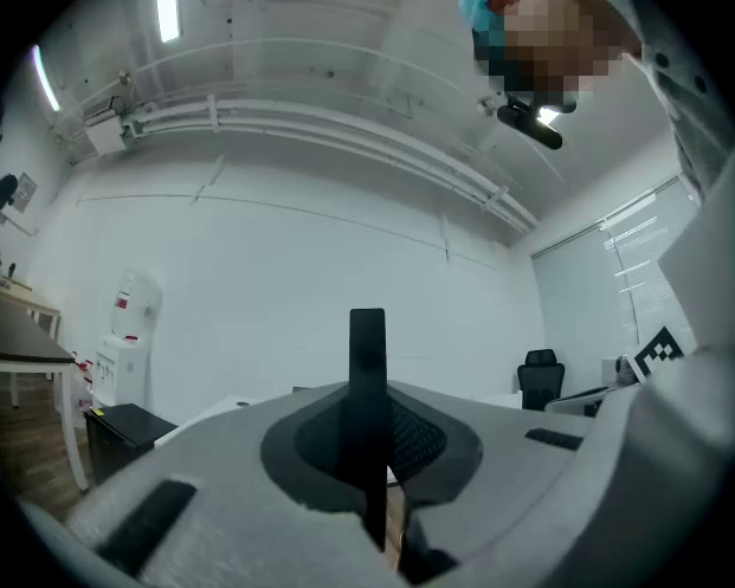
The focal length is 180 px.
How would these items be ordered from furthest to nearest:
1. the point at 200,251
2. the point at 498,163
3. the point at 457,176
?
1. the point at 498,163
2. the point at 457,176
3. the point at 200,251

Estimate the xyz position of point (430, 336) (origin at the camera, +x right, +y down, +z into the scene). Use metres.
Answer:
(0.532, 0.362, 1.452)

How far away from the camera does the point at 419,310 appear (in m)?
1.49

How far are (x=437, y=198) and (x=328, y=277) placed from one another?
1814 mm

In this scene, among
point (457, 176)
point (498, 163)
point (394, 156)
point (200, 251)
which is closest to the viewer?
point (200, 251)

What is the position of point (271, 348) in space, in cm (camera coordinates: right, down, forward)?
(-61.8, 35.4, 104.5)

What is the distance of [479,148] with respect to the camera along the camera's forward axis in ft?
5.46

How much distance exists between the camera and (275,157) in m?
1.47

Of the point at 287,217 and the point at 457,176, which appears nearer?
the point at 287,217

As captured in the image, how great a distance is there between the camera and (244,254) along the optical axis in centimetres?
113.4

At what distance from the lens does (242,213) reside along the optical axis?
1.21 metres

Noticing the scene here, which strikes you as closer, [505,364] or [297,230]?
[297,230]

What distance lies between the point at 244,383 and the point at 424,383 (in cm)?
130.4

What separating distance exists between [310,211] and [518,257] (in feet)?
9.69

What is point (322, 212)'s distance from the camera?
1.44 m

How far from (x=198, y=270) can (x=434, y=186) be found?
276.4 centimetres

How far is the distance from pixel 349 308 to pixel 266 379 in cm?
73.9

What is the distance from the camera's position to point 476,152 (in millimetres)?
1684

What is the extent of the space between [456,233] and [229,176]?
99.20 inches

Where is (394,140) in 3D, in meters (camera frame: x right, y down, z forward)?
(0.244, -1.344, 1.267)

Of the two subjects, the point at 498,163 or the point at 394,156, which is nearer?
the point at 394,156

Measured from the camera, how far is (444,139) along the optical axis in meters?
1.63

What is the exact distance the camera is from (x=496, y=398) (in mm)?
937
